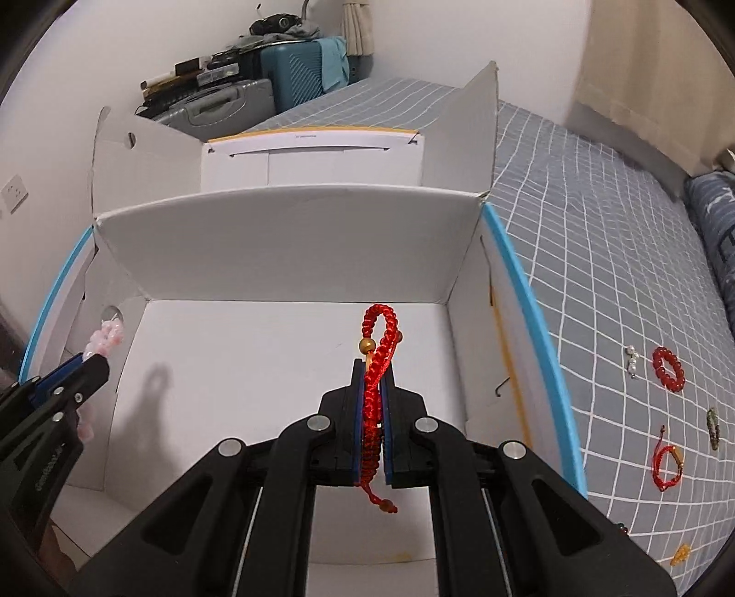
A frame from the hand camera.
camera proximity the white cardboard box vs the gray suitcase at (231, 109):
the white cardboard box
